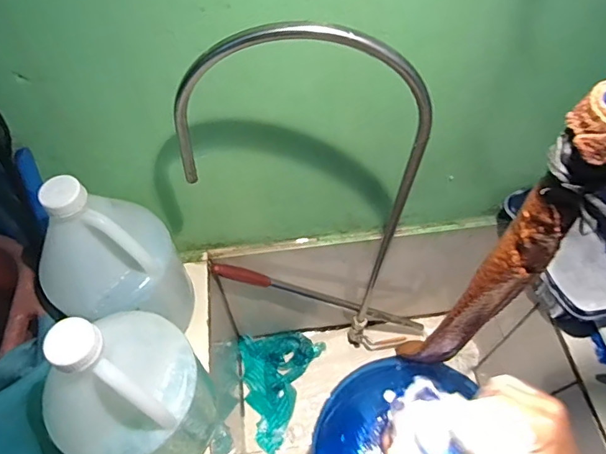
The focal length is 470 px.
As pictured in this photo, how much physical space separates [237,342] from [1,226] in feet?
1.833

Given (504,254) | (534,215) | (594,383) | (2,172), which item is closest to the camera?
(534,215)

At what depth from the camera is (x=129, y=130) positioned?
1.721 ft

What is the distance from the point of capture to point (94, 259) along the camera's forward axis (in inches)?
19.35

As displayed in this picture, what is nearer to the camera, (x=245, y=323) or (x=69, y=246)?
(x=69, y=246)

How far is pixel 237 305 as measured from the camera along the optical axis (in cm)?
100.5

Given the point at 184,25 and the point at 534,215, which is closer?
the point at 534,215

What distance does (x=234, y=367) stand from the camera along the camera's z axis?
1.015m

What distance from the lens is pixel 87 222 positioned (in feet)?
1.522

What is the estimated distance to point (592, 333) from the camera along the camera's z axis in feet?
2.194

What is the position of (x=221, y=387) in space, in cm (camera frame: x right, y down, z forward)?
(-17.2, 33.7, 98.6)

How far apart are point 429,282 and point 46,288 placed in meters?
0.860

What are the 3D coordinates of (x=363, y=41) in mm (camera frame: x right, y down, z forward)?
(45, -140, 356)

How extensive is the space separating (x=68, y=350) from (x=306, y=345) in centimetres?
71.3

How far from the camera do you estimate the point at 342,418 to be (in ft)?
1.941

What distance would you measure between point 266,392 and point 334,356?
0.546 feet

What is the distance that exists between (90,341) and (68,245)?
14.8 cm

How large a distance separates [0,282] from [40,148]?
28.5cm

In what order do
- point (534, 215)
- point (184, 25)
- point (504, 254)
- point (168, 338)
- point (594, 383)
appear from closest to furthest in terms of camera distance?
point (534, 215) < point (504, 254) < point (184, 25) < point (168, 338) < point (594, 383)

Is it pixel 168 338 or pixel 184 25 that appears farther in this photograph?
pixel 168 338

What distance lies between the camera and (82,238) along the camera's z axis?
47.6cm

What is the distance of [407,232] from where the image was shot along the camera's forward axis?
76.8 centimetres

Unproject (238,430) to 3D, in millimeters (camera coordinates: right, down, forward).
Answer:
(-131, 414, 956)
